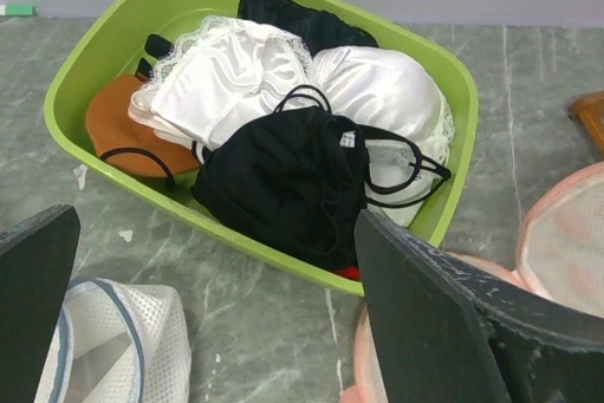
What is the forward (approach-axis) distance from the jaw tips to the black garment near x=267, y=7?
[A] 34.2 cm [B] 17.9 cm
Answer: [A] 34.2 cm
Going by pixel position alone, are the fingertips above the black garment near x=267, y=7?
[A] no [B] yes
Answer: [A] no
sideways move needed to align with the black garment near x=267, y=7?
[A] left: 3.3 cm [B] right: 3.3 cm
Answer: [B] right: 3.3 cm
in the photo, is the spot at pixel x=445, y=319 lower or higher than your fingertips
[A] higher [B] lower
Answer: [B] lower
